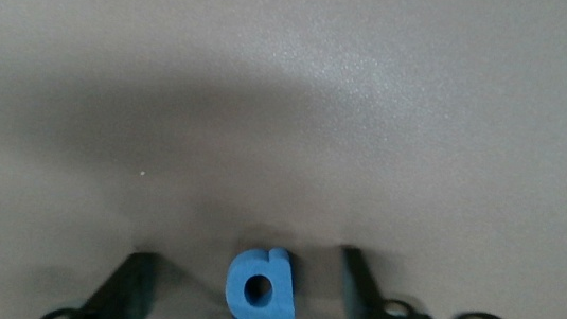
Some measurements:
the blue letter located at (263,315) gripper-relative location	right: 0.3 in, down: 0.3 in and back: 0.9 in
